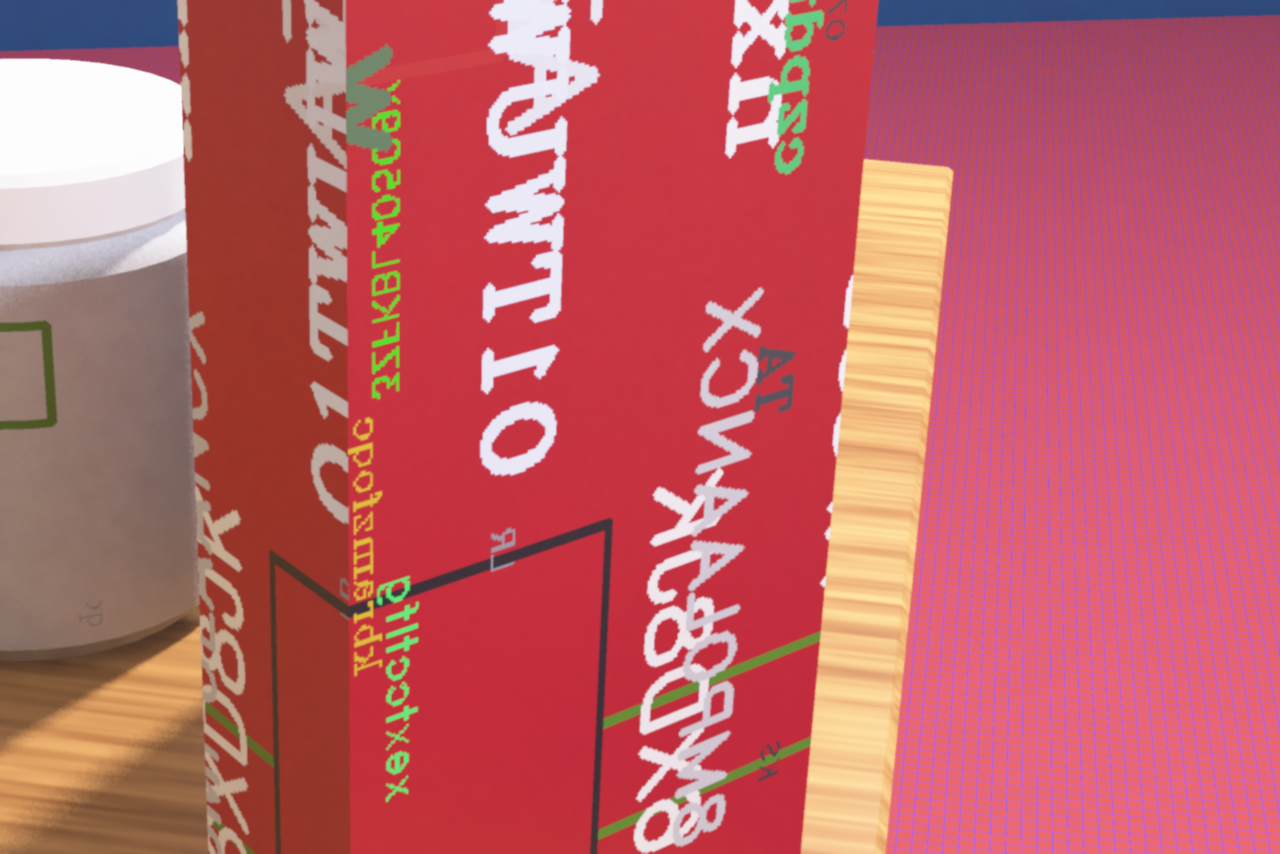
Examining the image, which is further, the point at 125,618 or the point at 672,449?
the point at 125,618

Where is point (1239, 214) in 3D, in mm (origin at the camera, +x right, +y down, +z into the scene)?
(864, -306, 3417)

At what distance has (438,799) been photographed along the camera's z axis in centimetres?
34.1

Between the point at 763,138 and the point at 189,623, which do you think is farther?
the point at 189,623

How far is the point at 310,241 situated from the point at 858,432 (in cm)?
31.6

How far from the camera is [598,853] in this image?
368 millimetres

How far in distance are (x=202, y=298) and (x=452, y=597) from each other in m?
0.05

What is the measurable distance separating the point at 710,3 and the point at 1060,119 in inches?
140.30

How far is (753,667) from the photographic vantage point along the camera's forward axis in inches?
14.84

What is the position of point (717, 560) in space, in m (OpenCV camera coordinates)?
(0.012, 0.020, 0.362)

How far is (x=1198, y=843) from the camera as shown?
197.4 centimetres

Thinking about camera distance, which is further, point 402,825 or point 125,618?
point 125,618

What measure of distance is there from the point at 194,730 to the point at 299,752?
13.0cm

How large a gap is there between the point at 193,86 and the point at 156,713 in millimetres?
186

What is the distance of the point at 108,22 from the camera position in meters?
3.89

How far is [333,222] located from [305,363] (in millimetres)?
23

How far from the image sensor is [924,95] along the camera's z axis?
3.88 m

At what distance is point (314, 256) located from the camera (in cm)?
30.1

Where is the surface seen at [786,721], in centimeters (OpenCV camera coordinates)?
(2.4, 4.8, 38.8)

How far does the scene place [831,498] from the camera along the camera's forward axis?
374 mm

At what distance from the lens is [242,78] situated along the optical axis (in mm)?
304
